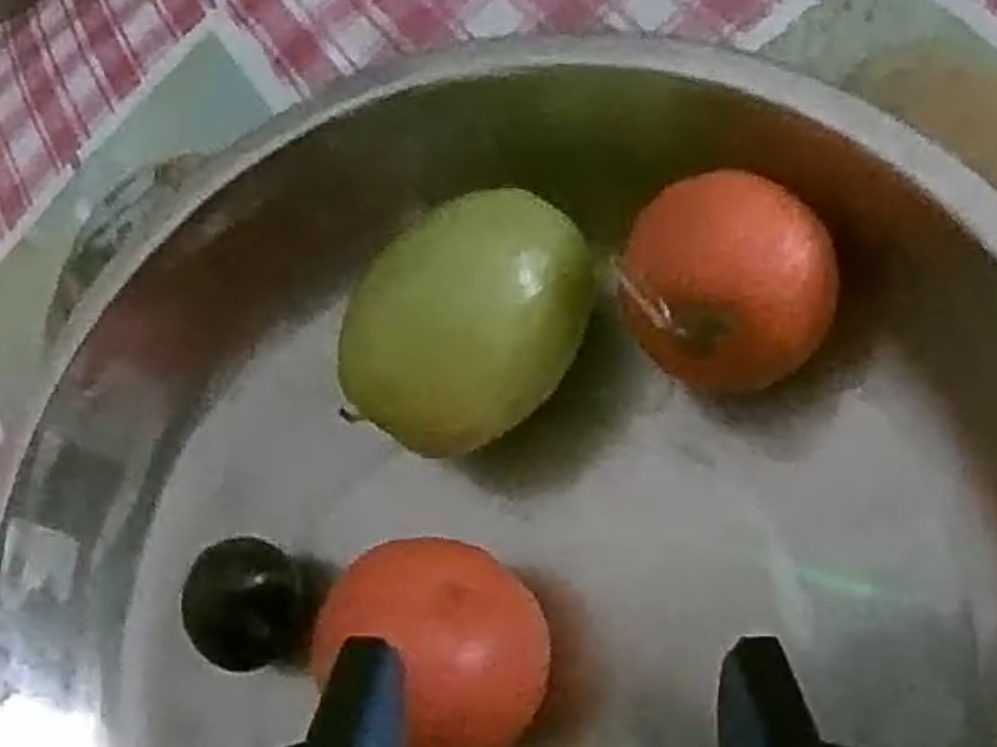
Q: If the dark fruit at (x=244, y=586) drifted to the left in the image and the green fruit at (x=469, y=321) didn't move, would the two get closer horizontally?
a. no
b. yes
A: a.
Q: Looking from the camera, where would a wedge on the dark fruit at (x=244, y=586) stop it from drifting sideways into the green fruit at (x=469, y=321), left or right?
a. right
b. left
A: a.
